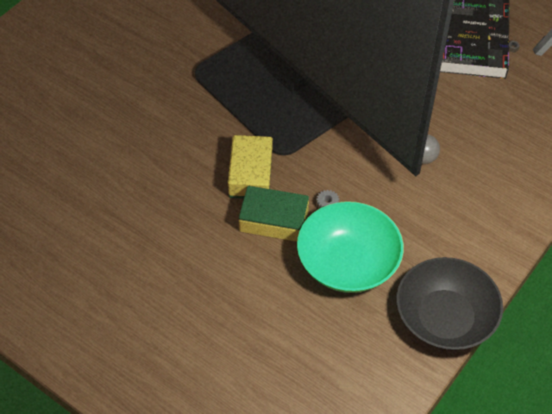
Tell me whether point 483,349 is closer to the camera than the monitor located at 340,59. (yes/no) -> No
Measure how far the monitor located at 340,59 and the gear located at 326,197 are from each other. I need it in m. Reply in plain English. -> Somewhere around 0.20 m.
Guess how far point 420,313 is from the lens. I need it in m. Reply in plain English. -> The depth is 1.38 m.
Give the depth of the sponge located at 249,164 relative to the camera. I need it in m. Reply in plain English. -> Somewhere near 1.48 m.
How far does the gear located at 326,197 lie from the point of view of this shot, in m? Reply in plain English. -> Roughly 1.48 m from the viewpoint.
